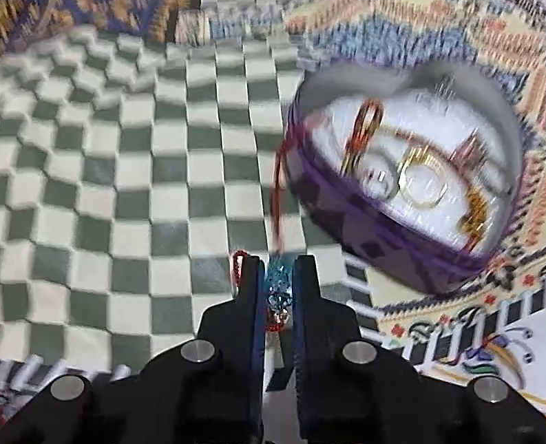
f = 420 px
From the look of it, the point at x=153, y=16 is 250 millimeters from the camera.
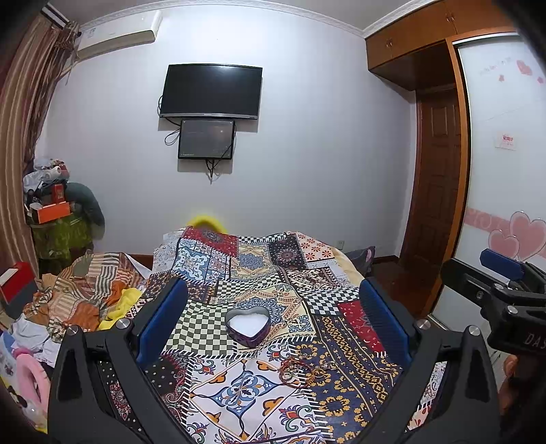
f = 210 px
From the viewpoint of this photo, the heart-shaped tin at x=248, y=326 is 403 millimeters away.
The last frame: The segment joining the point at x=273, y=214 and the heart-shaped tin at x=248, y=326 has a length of 1296 millimeters.
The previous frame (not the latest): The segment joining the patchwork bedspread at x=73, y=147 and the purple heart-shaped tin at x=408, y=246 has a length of 135 millimeters.
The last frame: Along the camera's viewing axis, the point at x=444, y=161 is 1428 millimeters out.
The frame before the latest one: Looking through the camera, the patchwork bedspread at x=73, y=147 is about 159 millimeters away.
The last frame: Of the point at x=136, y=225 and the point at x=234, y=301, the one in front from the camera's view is the point at x=234, y=301.
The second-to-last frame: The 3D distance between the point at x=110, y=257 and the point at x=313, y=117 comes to 91 millimeters.
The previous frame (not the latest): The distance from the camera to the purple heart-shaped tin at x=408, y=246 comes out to 139 millimeters.
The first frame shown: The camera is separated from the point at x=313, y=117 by 154 millimeters.
